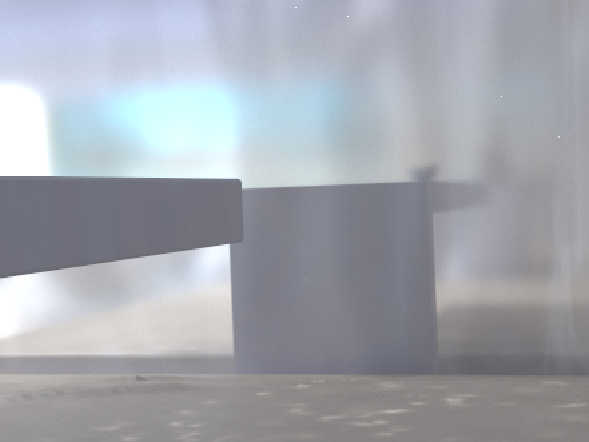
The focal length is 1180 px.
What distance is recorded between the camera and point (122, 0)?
2.44 metres

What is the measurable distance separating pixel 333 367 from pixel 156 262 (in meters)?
0.43

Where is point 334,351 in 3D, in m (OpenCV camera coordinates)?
(0.08, 0.26, 2.34)

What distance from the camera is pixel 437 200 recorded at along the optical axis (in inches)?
90.7

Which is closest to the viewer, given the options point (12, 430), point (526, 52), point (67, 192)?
point (67, 192)

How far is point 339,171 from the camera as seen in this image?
2320 millimetres

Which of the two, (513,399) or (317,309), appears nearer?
(513,399)

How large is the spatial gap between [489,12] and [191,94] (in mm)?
624

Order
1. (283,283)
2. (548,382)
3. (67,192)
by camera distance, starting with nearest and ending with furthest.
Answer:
(67,192) → (548,382) → (283,283)

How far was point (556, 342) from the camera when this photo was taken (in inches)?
87.3

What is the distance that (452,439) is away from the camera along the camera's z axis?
1.57 m

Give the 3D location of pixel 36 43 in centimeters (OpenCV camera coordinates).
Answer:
(-54, -38, 249)

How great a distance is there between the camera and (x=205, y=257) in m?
2.42

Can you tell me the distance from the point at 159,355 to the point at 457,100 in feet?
2.59

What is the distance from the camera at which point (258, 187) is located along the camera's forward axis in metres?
2.35

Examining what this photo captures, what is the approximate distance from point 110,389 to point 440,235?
2.35 ft

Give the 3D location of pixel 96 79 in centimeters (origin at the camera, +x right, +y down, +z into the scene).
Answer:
(-41, -30, 246)

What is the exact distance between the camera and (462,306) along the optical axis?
2285 millimetres

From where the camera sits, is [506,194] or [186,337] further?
[186,337]

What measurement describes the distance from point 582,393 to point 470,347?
45 cm

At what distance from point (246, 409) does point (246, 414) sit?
4 centimetres

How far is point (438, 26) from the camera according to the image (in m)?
2.29

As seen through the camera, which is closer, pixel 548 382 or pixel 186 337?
pixel 548 382
